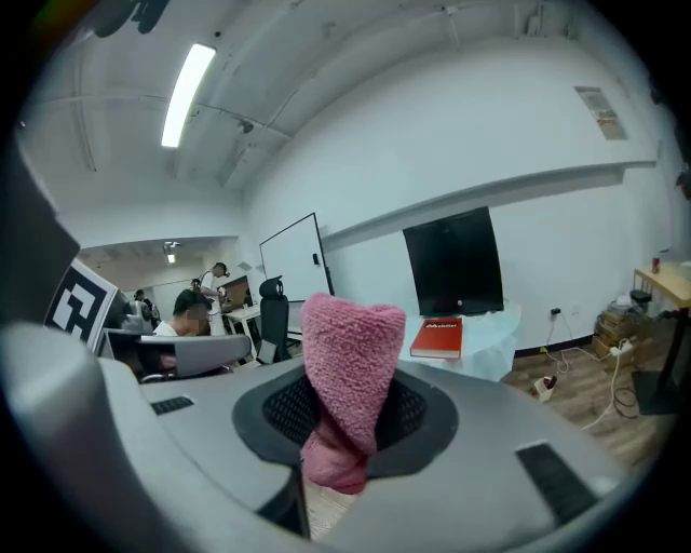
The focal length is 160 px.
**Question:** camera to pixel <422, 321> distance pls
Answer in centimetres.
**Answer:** 75.7 centimetres

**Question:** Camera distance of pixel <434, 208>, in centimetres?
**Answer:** 117.9 centimetres

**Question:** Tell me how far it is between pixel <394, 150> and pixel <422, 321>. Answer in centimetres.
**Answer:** 133.0 centimetres

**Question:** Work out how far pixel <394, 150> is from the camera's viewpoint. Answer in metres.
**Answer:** 1.146 metres

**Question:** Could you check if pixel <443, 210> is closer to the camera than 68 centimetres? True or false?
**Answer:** false

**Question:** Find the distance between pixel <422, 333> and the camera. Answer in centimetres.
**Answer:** 58.8 centimetres

